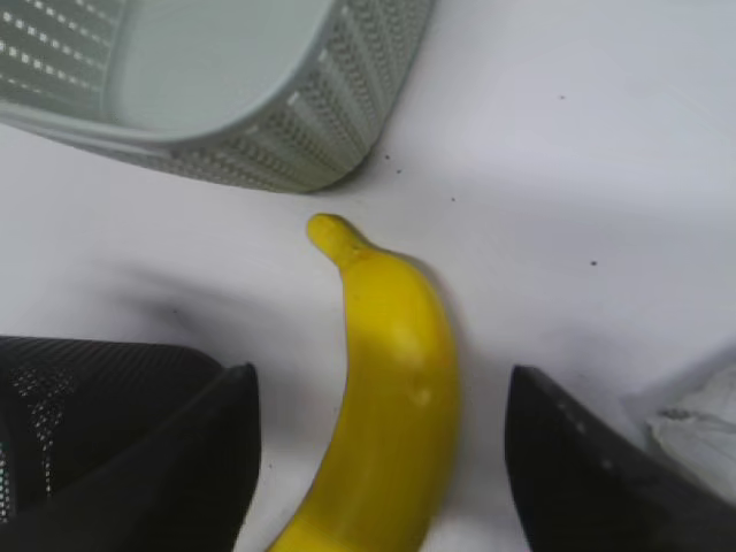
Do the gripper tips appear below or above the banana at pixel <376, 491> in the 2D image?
above
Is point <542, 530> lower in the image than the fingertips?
yes
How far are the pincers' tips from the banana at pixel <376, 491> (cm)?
5 cm
